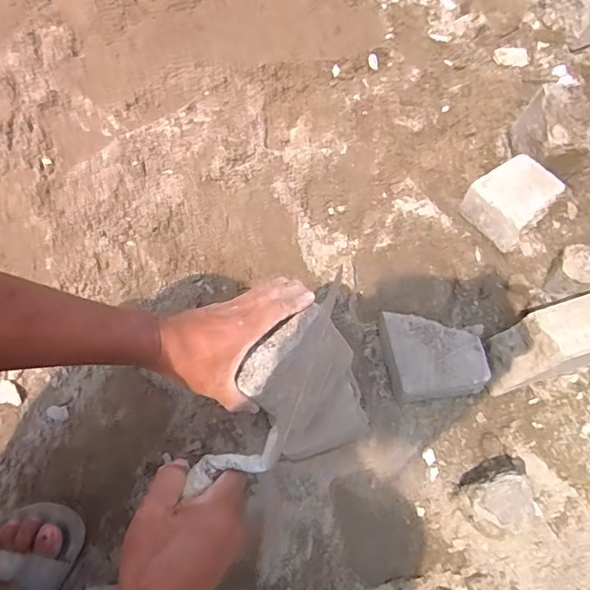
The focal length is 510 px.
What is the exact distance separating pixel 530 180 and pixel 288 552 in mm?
552

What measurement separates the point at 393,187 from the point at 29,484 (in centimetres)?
61.2

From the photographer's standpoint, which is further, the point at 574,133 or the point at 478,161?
the point at 478,161

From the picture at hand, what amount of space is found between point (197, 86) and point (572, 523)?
774mm

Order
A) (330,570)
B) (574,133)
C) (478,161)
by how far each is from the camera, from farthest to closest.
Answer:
(478,161)
(574,133)
(330,570)

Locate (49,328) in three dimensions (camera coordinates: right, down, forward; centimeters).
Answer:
(-17.1, 2.3, 35.3)

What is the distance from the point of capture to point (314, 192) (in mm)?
745

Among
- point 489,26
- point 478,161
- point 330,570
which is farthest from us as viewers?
point 489,26

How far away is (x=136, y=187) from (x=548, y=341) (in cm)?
56.9

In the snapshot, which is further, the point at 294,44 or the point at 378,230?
the point at 294,44

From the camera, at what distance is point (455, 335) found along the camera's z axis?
608 millimetres

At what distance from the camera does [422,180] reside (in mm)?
761

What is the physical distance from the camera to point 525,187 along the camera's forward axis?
2.211 feet

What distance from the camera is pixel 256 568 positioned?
0.567 metres

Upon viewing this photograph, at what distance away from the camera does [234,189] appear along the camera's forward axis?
2.469ft

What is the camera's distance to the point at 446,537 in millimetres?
574

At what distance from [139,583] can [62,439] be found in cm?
33.6

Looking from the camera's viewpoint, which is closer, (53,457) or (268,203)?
(53,457)

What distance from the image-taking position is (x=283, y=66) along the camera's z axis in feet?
2.672

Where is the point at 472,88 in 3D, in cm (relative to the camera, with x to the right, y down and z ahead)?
(27.8, -32.5, 81.6)

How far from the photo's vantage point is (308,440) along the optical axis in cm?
54.7

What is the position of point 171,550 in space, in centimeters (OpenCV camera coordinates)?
(-8.2, 17.0, 34.0)

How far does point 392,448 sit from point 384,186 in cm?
36.9
